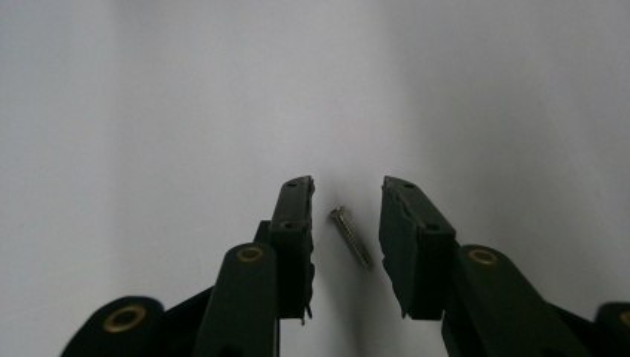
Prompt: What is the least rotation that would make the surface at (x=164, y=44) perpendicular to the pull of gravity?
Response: 0°

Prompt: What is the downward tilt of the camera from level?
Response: 73°

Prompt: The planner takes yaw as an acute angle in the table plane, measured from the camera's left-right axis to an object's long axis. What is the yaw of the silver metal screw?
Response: 62°

